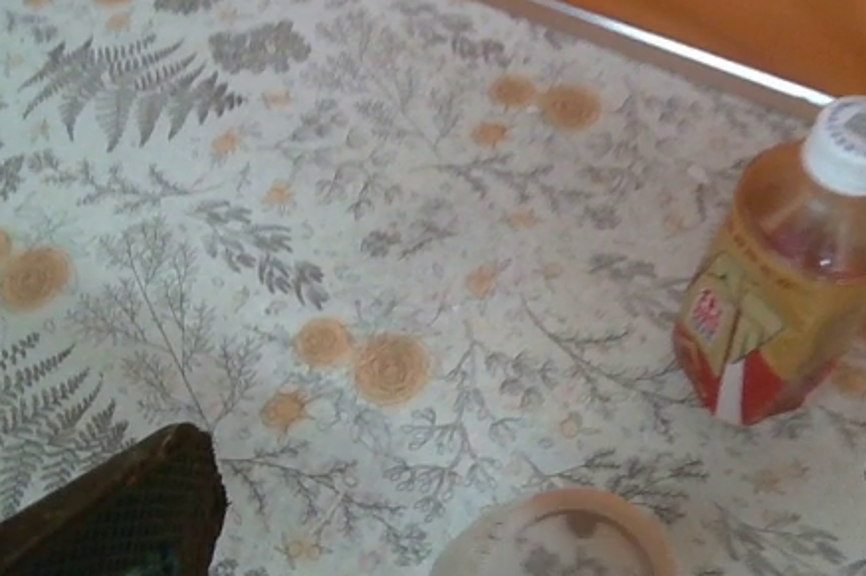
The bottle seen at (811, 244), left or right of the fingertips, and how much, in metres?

Estimate: 0.095m to the right.

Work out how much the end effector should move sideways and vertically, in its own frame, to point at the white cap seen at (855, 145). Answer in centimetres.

You'd move 10.0cm to the right and 2.3cm down.

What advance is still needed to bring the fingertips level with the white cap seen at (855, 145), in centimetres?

Still 15.4cm.

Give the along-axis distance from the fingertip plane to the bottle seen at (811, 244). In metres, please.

Looks like 0.162m.

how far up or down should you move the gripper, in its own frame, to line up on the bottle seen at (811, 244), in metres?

The gripper should go 0.064m down.

